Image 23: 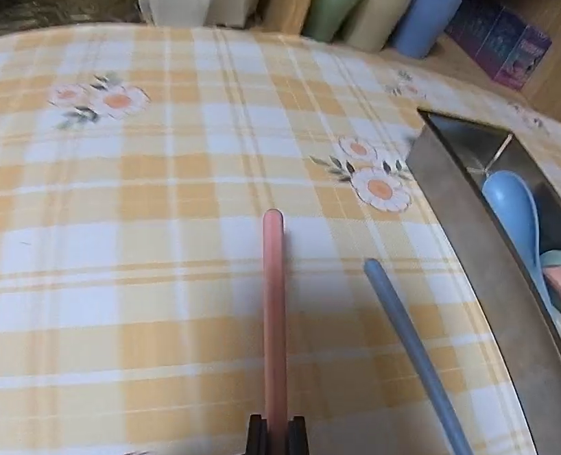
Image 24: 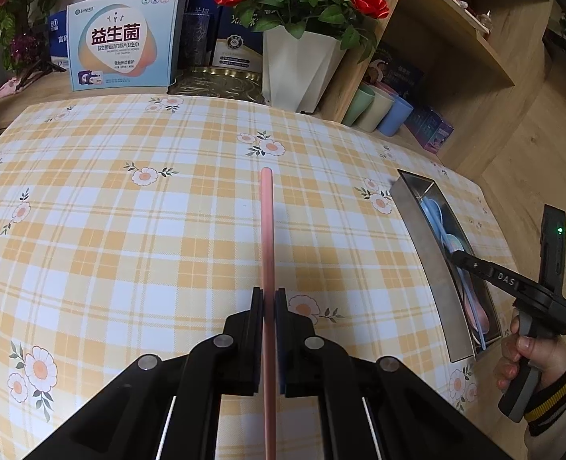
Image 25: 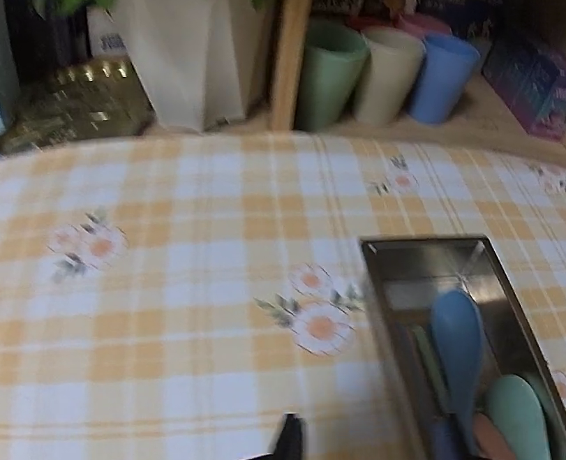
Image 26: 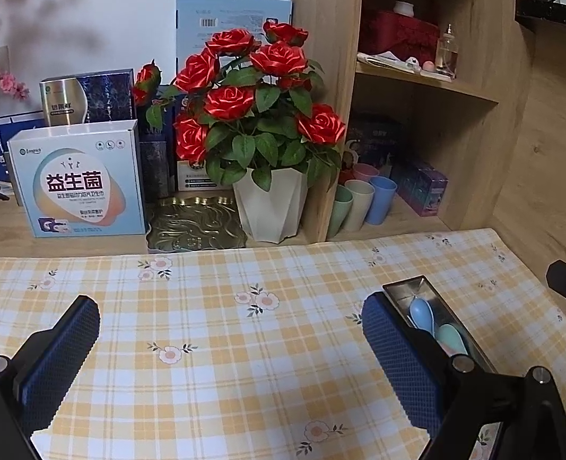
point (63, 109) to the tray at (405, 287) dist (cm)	76.6
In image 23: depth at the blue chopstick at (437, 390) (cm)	17.2
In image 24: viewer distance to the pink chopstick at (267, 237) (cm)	14.5
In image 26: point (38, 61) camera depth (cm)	59.0
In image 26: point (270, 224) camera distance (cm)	64.4
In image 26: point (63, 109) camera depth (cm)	54.6
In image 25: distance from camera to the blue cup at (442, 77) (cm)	45.2
